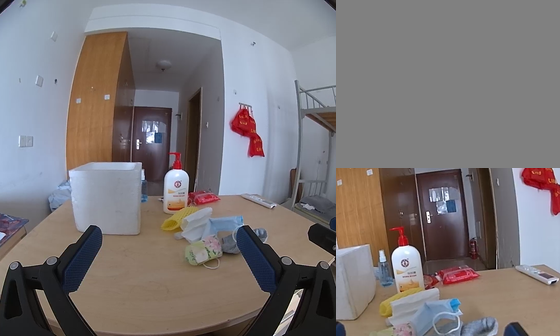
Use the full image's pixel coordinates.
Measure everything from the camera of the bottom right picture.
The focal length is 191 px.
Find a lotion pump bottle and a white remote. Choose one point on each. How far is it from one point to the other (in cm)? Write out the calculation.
Lotion pump bottle: pixel (407, 271), depth ≈ 51.2 cm
White remote: pixel (537, 274), depth ≈ 51.0 cm
Gap in the image plane ≈ 39.4 cm
Depth gap = 51.2 − 51.0 = 0.2 cm
Distance = √(gap in the image plane² + depth gap²) = √(39.4² + 0.2²) = 39.4 cm
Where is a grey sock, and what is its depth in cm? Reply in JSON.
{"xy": [464, 335], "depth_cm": 30.4}
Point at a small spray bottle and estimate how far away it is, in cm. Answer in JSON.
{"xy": [382, 271], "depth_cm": 65.6}
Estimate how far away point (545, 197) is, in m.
1.434
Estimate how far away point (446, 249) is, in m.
4.296
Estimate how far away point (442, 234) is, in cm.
421.6
